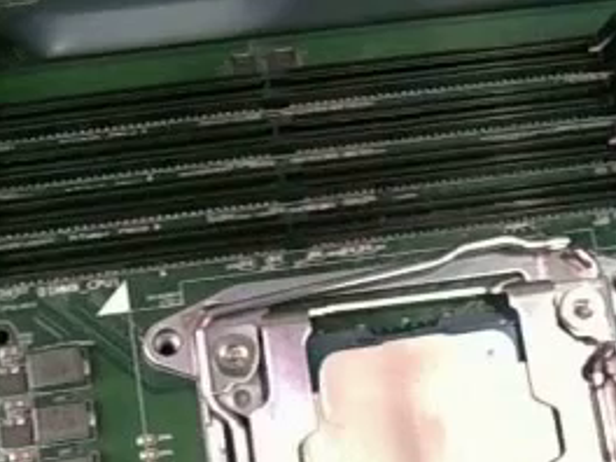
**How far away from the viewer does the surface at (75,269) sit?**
18.0 centimeters

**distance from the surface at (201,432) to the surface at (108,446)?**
1.8 centimeters

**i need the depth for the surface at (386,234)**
19.1 centimeters

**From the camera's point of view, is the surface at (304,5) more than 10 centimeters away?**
yep

